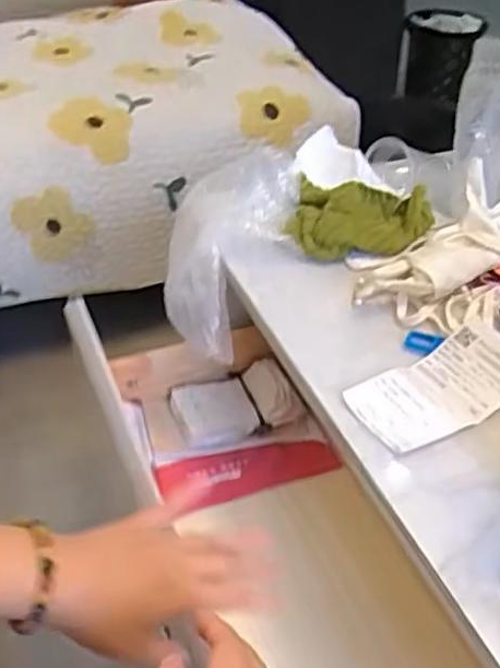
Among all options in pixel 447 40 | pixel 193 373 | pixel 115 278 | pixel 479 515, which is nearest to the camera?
pixel 479 515

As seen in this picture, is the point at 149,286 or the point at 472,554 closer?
the point at 472,554

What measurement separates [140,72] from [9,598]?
1219mm

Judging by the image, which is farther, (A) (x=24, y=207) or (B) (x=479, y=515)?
(A) (x=24, y=207)

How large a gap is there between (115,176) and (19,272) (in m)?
0.233

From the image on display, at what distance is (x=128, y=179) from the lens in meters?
1.232

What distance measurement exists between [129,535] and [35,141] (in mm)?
896

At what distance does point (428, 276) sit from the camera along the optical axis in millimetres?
652

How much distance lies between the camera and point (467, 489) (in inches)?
20.07

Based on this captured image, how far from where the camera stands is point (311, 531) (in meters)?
0.741

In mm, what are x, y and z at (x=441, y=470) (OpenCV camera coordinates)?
(139, 99, 523)

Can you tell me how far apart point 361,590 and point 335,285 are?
298mm

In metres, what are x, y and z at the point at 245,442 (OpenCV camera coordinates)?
(-0.005, 0.121, 0.813)

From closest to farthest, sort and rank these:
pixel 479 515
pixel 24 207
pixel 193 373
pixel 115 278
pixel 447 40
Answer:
pixel 479 515 < pixel 193 373 < pixel 24 207 < pixel 115 278 < pixel 447 40

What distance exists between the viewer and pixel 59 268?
1.284 m

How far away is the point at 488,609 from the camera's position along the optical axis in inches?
17.08

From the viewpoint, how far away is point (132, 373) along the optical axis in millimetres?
820

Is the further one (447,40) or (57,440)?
(447,40)

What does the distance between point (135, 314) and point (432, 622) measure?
0.871 metres

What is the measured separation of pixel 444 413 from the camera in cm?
56.6

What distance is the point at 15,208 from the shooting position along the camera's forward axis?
1198mm

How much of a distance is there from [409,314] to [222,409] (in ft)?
0.872

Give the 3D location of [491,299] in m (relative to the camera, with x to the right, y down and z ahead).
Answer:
(0.224, -0.032, 0.674)
